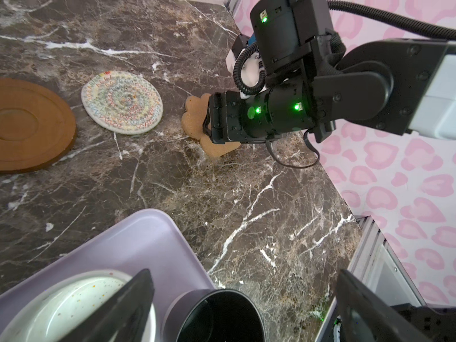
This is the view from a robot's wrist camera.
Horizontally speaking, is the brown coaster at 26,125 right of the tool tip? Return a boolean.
false
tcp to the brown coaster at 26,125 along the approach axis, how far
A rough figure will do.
About 16 centimeters, forward only.
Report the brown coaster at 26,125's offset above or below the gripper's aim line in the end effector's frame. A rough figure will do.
You'd move 3 centimeters up.
